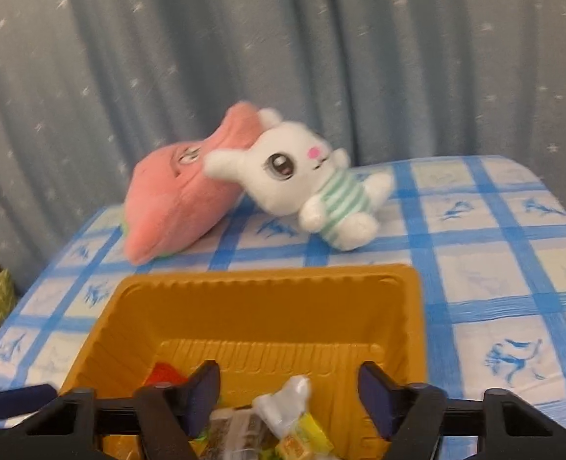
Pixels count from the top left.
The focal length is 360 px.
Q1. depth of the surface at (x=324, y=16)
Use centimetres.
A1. About 48.1 centimetres

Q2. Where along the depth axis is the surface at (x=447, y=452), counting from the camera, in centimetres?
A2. About 18.3 centimetres

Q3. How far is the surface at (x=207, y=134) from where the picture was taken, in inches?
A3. About 27.0 inches

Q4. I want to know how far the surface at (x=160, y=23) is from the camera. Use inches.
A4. About 21.3 inches

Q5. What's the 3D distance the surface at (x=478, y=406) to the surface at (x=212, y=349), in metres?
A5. About 0.278 metres

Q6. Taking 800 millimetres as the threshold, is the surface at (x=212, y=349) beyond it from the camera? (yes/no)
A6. No

